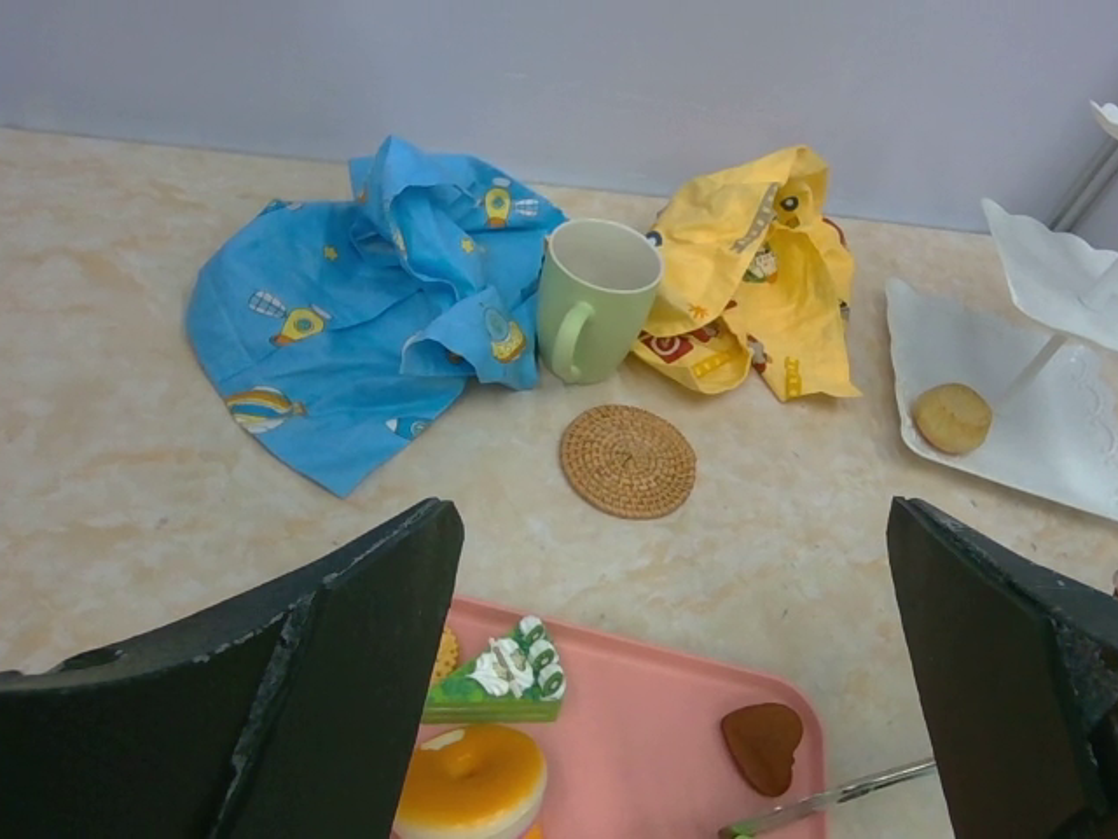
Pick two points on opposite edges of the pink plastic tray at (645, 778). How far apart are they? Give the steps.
Physical span: about 15.6 cm
Edges: (530, 724), (807, 794)
Apparent span = sqrt((807 - 530)^2 + (794 - 724)^2) = 286 px
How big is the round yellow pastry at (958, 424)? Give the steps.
Physical span: about 6.1 cm
Edges: (925, 391), (978, 444)
Apparent span = sqrt((978 - 925)^2 + (444 - 391)^2) = 75 px
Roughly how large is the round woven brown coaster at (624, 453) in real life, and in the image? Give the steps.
Physical span: about 9.7 cm
Edges: (561, 462), (694, 462)
Apparent span = 694 - 561 = 133 px
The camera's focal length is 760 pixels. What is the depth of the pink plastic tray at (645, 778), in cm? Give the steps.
Depth = focal length * physical span / apparent span = 760 * 15.6 / 286 = 41.5 cm
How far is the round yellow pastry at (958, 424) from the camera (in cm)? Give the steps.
Depth = focal length * physical span / apparent span = 760 * 6.1 / 75 = 61.8 cm
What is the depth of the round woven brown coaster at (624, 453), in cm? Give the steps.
Depth = focal length * physical span / apparent span = 760 * 9.7 / 133 = 55.4 cm
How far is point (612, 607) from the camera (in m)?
0.458
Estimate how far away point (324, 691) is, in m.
0.093
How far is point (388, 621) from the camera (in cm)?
11.3
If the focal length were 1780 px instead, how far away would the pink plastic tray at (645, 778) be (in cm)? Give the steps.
Depth = focal length * physical span / apparent span = 1780 * 15.6 / 286 = 97.1 cm
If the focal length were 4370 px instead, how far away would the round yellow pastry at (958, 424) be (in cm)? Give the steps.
Depth = focal length * physical span / apparent span = 4370 * 6.1 / 75 = 355.4 cm
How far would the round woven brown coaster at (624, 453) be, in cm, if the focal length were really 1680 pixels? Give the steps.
Depth = focal length * physical span / apparent span = 1680 * 9.7 / 133 = 122.5 cm
